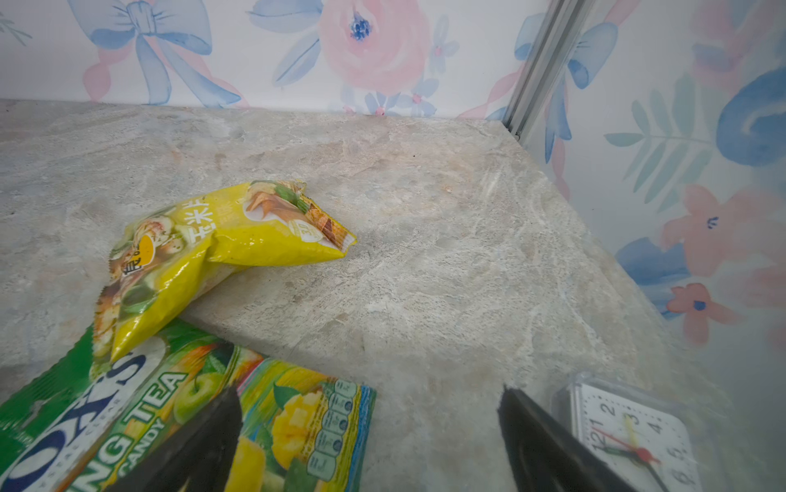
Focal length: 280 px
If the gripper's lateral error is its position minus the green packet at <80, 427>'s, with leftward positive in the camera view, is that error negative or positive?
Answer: negative
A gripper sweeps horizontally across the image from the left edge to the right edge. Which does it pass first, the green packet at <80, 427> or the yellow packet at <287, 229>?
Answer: the green packet
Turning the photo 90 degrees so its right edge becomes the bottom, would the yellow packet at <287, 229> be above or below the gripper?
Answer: above
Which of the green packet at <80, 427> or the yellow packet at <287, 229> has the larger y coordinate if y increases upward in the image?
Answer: the yellow packet
